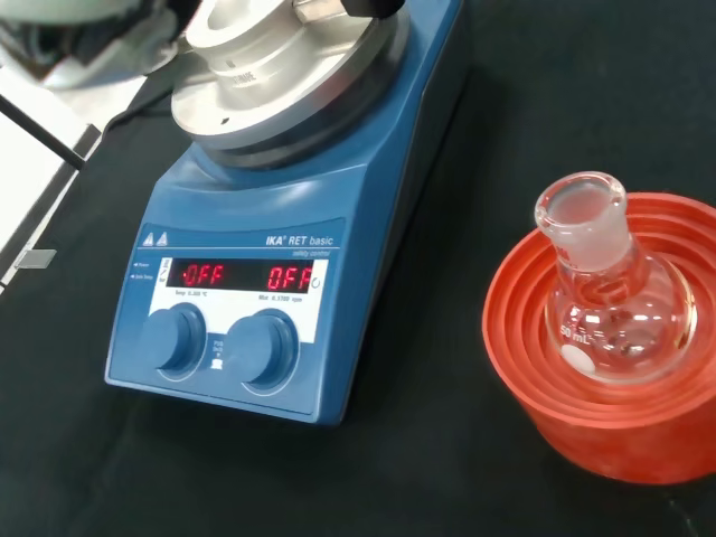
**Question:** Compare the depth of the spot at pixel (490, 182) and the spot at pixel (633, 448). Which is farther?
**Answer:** The spot at pixel (490, 182).

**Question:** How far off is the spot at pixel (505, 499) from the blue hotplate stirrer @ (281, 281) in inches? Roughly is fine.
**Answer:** Approx. 6 in.

